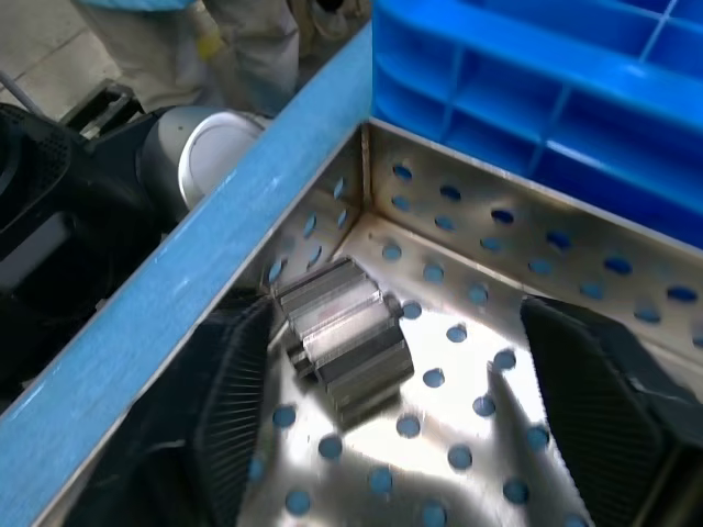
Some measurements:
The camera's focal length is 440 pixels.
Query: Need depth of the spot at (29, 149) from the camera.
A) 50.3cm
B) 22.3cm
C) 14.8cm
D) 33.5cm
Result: B
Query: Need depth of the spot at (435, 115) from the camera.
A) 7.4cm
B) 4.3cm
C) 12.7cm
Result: C
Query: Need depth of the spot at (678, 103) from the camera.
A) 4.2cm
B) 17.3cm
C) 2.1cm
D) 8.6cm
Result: D
